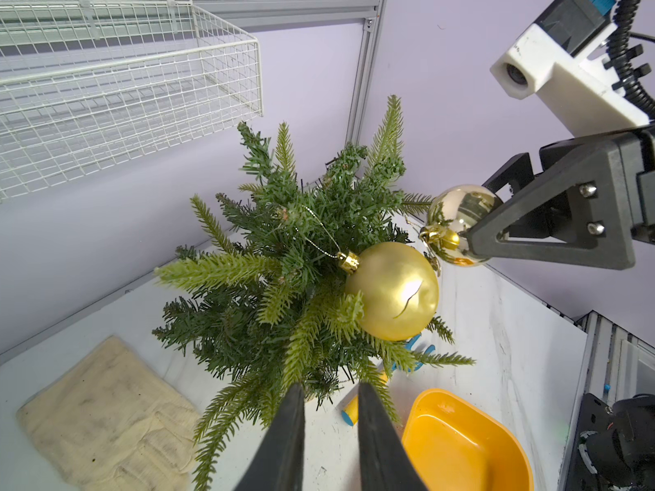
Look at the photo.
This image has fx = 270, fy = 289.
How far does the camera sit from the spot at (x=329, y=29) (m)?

0.58 metres

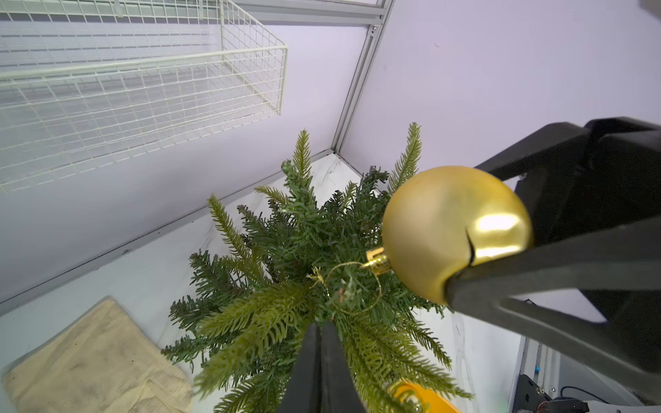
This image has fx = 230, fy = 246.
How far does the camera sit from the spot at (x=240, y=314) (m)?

0.15 metres

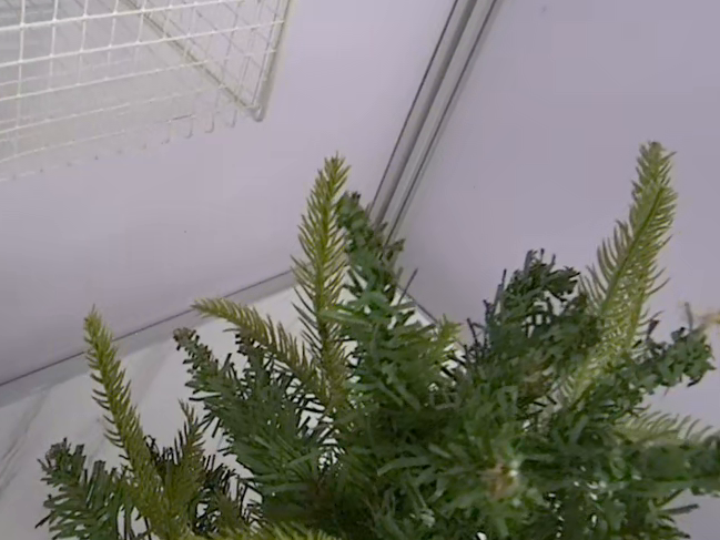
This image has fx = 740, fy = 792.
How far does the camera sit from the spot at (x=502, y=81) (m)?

0.82 metres

